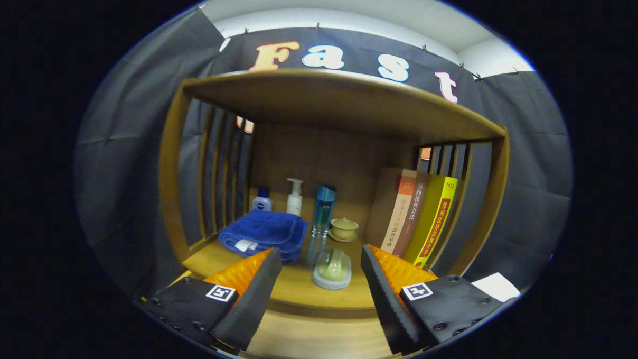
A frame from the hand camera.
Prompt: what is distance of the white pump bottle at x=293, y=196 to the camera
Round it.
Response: 0.53 meters

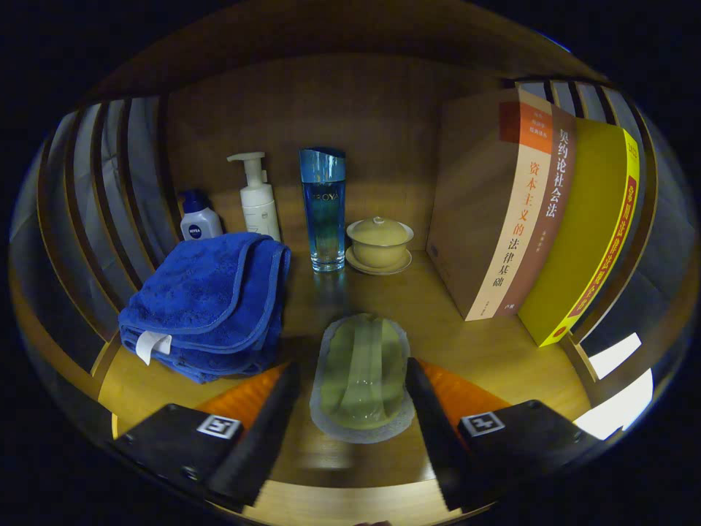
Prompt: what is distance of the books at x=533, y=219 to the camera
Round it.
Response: 0.17 meters

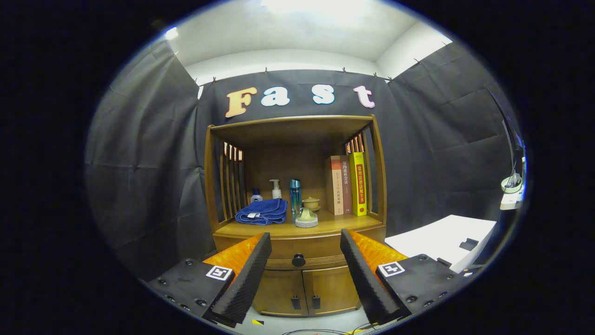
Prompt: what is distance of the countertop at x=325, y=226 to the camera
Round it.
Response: 0.47 meters

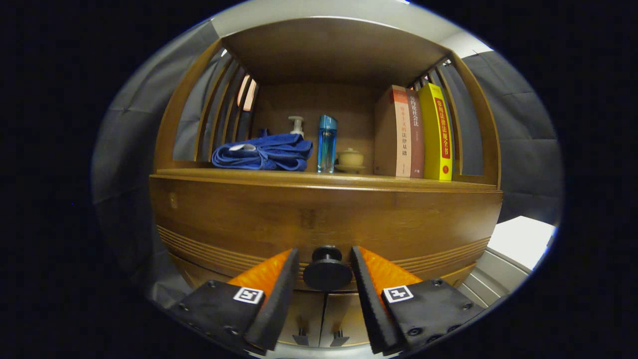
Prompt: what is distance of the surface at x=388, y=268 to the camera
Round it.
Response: 0.10 meters

